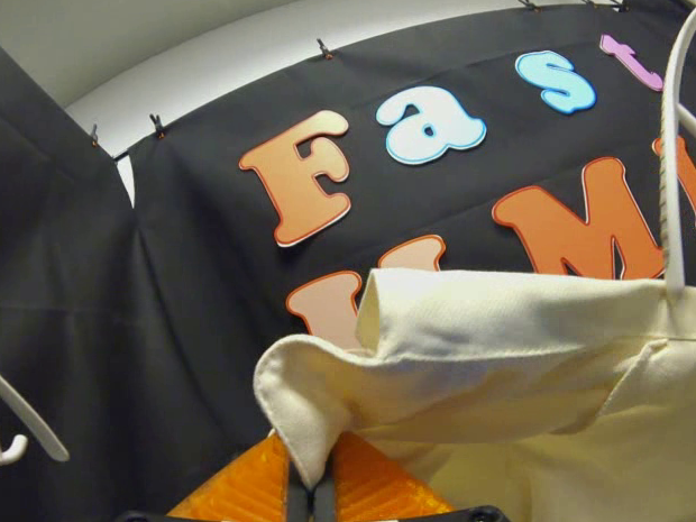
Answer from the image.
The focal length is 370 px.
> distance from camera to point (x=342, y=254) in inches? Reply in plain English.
28.0 in or so.
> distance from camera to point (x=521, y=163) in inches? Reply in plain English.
26.4 in or so.
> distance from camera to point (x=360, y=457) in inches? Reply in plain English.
4.3 in or so.
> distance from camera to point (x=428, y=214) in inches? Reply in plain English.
27.4 in or so.
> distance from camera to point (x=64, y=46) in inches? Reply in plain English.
39.0 in or so.
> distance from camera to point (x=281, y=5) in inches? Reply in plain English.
56.8 in or so.
